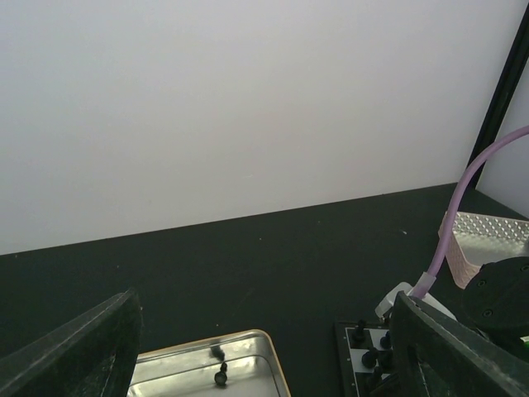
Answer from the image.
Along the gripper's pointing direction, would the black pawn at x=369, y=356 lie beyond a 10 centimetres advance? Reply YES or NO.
YES.
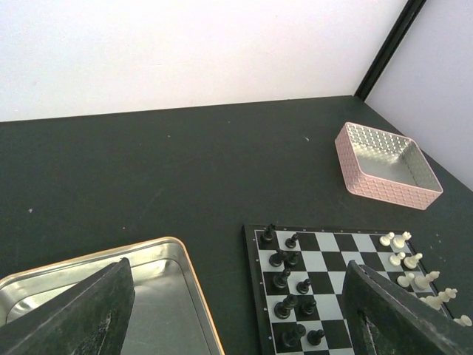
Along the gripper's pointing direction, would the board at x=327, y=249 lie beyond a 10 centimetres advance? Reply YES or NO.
YES.
